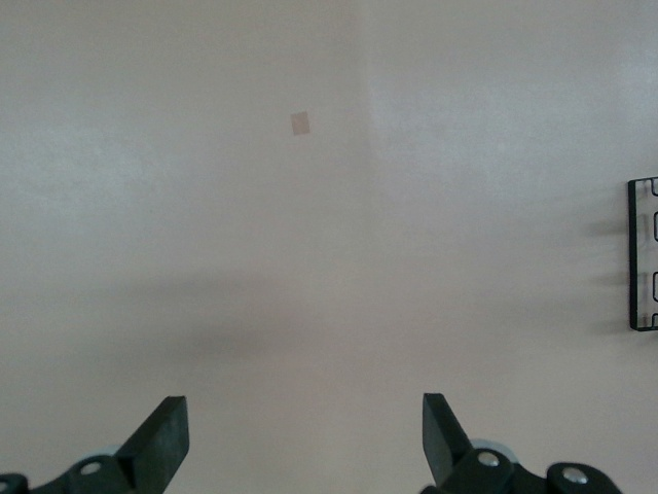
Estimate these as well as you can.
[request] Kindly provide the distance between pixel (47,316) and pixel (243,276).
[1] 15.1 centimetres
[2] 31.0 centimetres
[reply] [2] 31.0 centimetres
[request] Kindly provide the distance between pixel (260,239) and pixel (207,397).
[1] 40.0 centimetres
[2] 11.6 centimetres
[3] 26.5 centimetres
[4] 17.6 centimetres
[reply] [3] 26.5 centimetres
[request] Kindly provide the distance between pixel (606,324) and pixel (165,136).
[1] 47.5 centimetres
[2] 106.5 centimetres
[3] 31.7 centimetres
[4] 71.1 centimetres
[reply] [4] 71.1 centimetres
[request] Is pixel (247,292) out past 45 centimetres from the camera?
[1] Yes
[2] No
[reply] [1] Yes
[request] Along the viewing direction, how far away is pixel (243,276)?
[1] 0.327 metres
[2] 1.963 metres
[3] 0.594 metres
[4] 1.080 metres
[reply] [3] 0.594 metres
